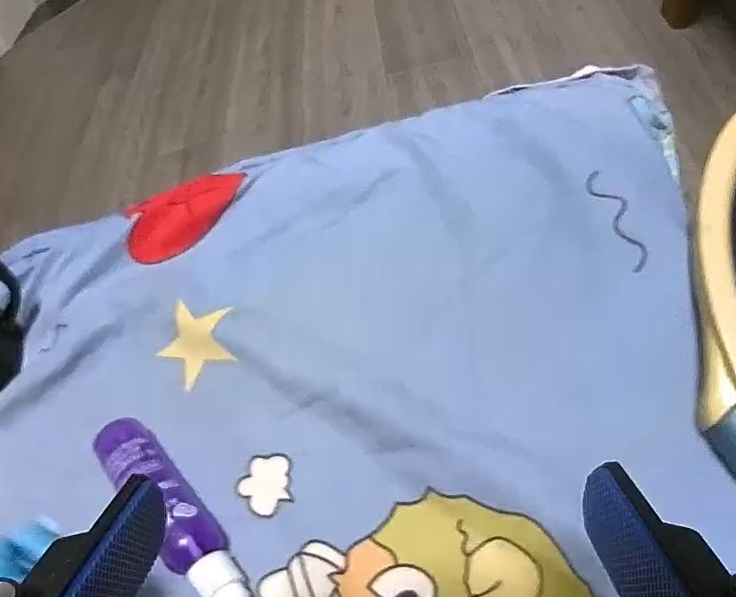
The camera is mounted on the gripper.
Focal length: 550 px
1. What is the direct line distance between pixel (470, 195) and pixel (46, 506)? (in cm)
30.6 centimetres
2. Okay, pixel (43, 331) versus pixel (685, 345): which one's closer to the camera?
pixel (685, 345)
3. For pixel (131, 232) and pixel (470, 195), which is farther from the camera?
pixel (131, 232)
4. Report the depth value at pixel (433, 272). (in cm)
26.8 centimetres
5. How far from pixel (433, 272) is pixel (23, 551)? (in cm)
22.5 centimetres
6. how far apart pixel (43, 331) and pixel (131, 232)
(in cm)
9.7 centimetres
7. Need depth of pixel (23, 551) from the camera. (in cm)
17.1 centimetres
